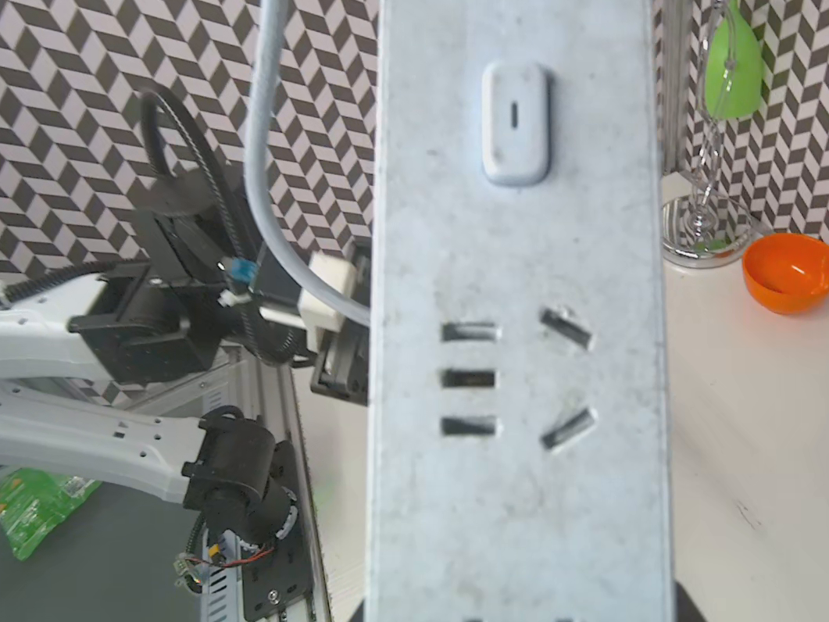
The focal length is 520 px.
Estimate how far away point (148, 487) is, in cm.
47.0
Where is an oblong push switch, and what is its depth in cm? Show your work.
Location: (516, 82)
Edges: (516, 61), (516, 186)
Apparent size = 186 - 61 = 125 px
Actual size ~ 1.9 cm
Distance from the camera = focal length * actual size / apparent size = 520 * 1.9 / 125 = 7.9 cm
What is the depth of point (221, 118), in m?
0.638
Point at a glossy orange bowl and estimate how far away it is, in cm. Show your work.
Location: (791, 267)
Edges: (758, 301), (820, 240)
Apparent size = sqrt((820 - 758)**2 + (301 - 240)**2) = 87 px
Actual size ~ 10.6 cm
Distance from the camera = focal length * actual size / apparent size = 520 * 10.6 / 87 = 63.4 cm
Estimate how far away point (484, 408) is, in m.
0.080
